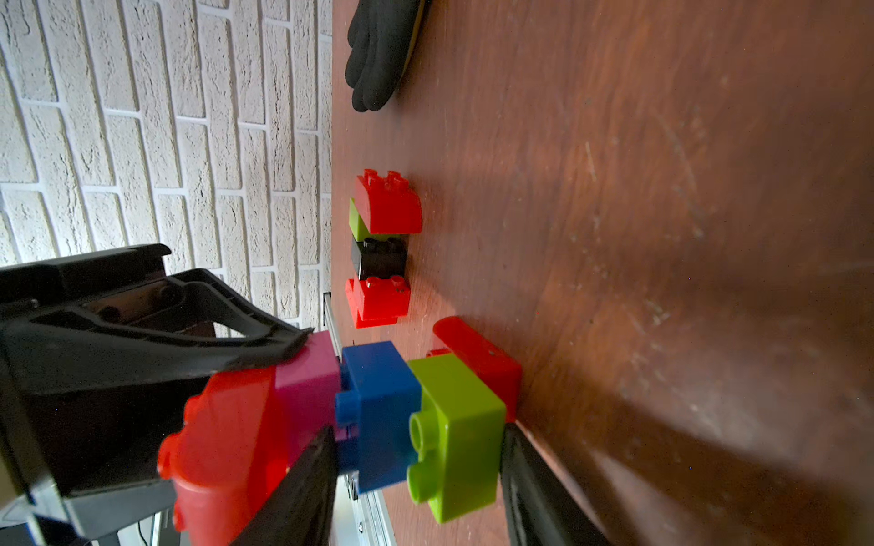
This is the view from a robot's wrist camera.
the lego near (380, 396) from gripper fingertips (m) = 0.020
pre-approach fingertip alignment for the lime green brick near (456, 429) (m; use signs: + is right and down) = 0.009, -0.015
sideways alignment to the black glove near (383, 27) (m; use signs: + is right) = -0.021
jaw tips to the black glove near (383, 27) forward along the tool axis (m) = 0.134
